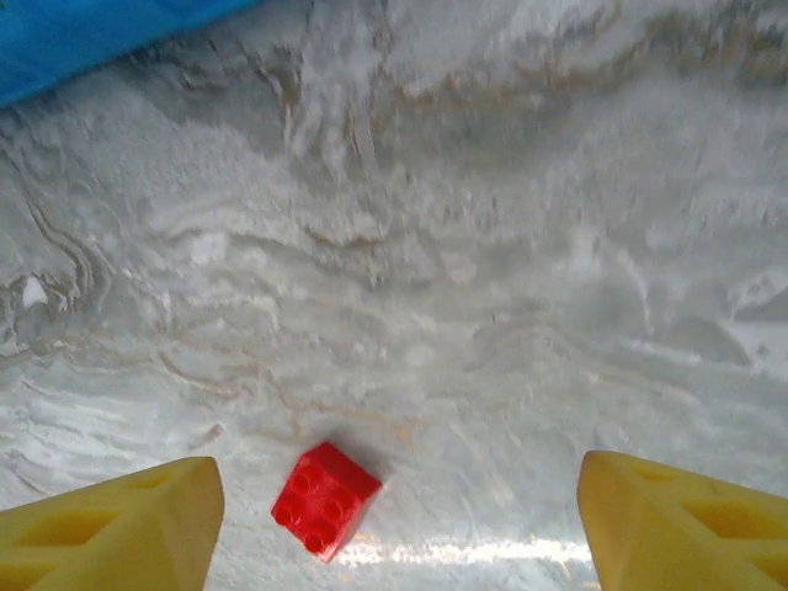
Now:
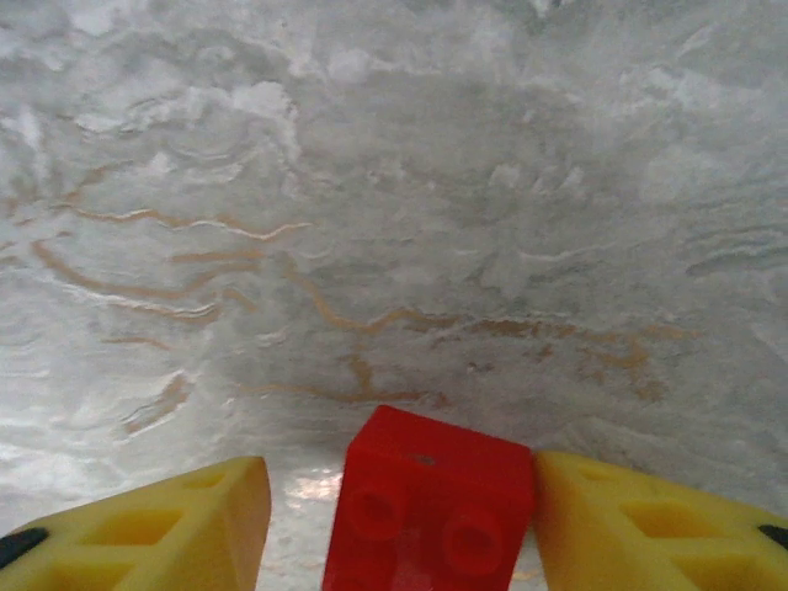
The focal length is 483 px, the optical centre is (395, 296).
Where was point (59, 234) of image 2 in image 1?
[172, 350]
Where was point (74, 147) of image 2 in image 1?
[184, 311]
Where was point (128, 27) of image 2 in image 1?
[214, 264]
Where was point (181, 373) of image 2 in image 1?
[218, 422]
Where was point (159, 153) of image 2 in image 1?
[220, 319]
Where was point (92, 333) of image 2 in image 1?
[180, 398]
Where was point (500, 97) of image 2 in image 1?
[356, 315]
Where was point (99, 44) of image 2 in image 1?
[201, 269]
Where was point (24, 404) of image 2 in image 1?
[142, 431]
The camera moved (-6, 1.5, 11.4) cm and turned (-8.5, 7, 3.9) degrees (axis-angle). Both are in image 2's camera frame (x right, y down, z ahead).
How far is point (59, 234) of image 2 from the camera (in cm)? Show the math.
Match in image 1: (172, 350)
Lens distortion: small
Corrected for the turn = (172, 350) rotated by (8.5, -7, -3.9) degrees = (100, 297)
Parallax in y = 297 − 234 = 63 px
Pixels from centre = 297 − 296 = 1 px
Depth = (focal length × move down − pixels from centre × move ahead) / parallax = (483 × 1.5 − 1 × 11.4) / 63 = (724.5 − 11.4) / 63 = 713.1 / 63 = 11.3 cm
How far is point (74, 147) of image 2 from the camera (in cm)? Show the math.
Match in image 1: (184, 311)
Lens distortion: small
Corrected for the turn = (184, 311) rotated by (8.5, -7, -3.9) degrees = (107, 255)
Parallax in y = 255 − 147 = 108 px
Pixels from centre = 255 − 296 = -41 px
Depth = (focal length × move down − pixels from centre × move ahead) / parallax = (483 × 1.5 − (-41) × 11.4) / 108 = (724.5 − (-467.4)) / 108 = 1191.9 / 108 = 11.0 cm
